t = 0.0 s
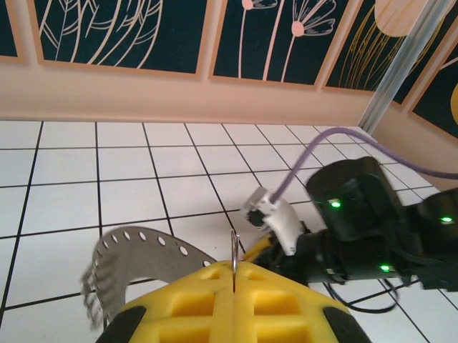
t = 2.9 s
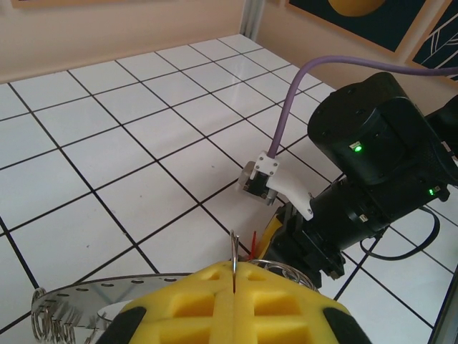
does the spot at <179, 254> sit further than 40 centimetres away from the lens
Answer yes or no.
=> no
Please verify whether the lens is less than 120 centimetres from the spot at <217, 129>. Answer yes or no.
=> yes
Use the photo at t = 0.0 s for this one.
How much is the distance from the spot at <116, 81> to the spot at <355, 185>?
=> approximately 55.8 centimetres
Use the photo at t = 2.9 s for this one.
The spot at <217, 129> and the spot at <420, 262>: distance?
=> approximately 36.6 centimetres
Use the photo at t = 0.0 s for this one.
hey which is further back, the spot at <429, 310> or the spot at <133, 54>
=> the spot at <133, 54>
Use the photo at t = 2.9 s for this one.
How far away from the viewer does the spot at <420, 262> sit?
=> approximately 38.3 centimetres
